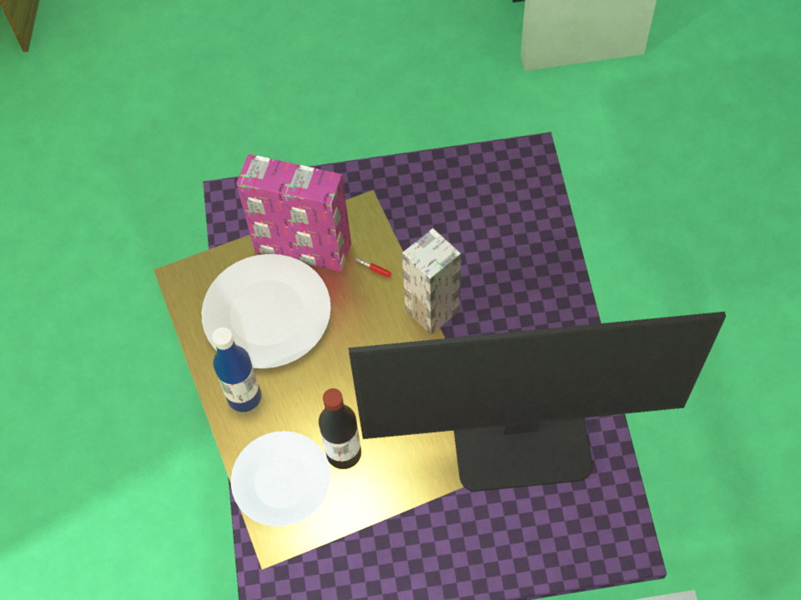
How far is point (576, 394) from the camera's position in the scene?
1.823 m

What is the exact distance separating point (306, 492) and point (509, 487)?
333 millimetres

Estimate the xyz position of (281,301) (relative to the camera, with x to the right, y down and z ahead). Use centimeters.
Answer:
(-21.2, 0.2, 211.2)

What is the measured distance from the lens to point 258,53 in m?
3.219

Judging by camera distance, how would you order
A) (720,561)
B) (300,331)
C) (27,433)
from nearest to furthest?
(300,331)
(720,561)
(27,433)

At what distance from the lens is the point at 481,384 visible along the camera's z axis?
1756 mm

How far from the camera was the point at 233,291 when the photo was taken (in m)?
2.121

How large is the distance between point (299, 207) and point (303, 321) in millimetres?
221

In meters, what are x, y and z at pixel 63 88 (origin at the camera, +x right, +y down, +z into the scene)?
(-0.907, -0.570, 3.182)

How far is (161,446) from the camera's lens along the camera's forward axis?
2684 mm

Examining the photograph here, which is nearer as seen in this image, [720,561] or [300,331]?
[300,331]

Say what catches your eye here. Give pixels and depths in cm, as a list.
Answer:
- bottle [235, 372]: 188.9 cm
- plug [375, 267]: 213.0 cm

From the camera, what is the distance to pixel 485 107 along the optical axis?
310.8 cm

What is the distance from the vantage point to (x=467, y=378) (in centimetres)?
173.3

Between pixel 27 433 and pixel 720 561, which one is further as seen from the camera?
pixel 27 433

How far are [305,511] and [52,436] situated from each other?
3.349 feet

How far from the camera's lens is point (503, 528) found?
6.256 ft

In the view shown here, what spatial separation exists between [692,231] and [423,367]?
1428 mm
